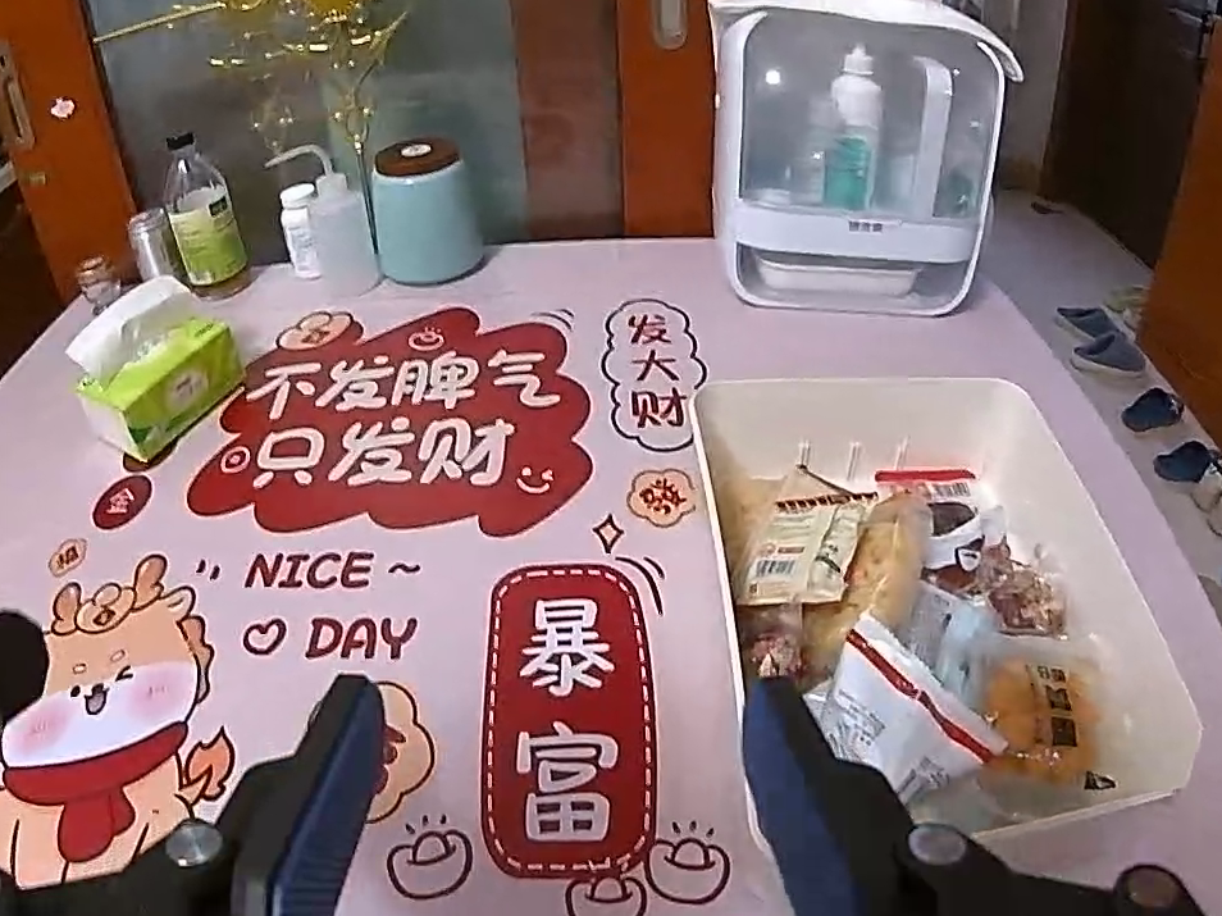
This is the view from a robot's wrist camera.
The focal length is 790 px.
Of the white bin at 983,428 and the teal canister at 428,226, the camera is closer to the white bin.
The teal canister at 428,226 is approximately 0.106 metres in width.
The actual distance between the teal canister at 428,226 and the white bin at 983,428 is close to 0.552 metres.
